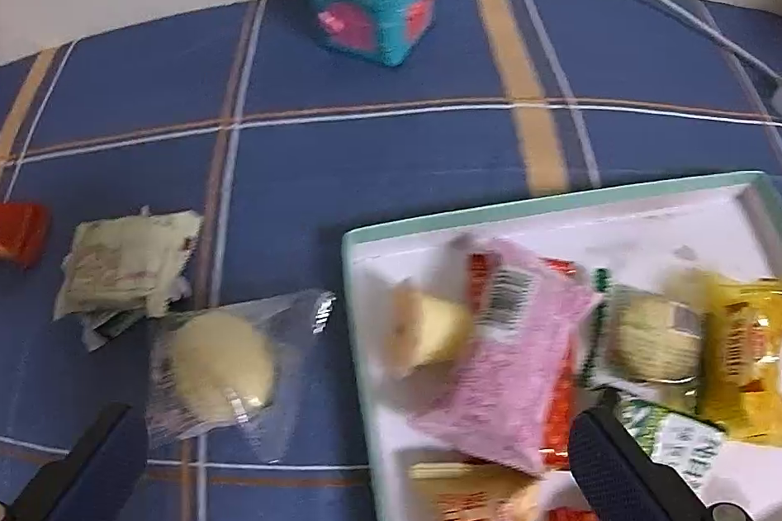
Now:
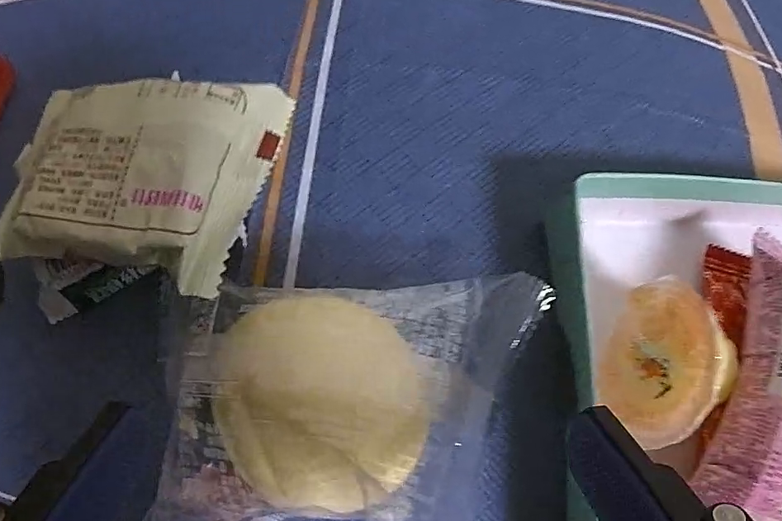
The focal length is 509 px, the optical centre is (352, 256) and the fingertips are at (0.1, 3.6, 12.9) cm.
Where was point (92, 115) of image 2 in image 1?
[101, 237]
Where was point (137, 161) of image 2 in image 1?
[124, 258]
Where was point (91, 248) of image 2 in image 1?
[108, 303]
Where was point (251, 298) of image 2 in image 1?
[183, 316]
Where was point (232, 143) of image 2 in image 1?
[169, 245]
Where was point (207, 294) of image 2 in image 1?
[160, 315]
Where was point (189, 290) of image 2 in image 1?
[152, 314]
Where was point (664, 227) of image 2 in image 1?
[442, 248]
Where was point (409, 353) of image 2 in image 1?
[260, 340]
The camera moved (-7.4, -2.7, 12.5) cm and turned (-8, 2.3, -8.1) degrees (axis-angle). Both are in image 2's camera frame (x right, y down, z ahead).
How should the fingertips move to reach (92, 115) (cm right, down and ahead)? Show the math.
Match in image 1: (101, 237)
Lens distortion: too large to triangulate
Estimated depth ≈ 12.7 cm
Right of the camera ≈ -7.4 cm
Down from the camera ≈ -4.0 cm
From the fingertips = (right, down, depth) - fingertips = (-7.4, -4.0, 12.7) - (0.1, 3.6, 12.9) = (-7.5, -7.6, -0.2) cm
Between the fingers? no
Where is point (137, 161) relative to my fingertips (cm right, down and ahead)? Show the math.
Match in image 1: (124, 258)
Lens distortion: too large to triangulate
Estimated depth ≈ 12.0 cm
Right of the camera ≈ -5.5 cm
Down from the camera ≈ -2.4 cm
From the fingertips = (right, down, depth) - fingertips = (-5.5, -2.4, 12.0) - (0.1, 3.6, 12.9) = (-5.6, -6.0, -0.9) cm
Between the fingers? no
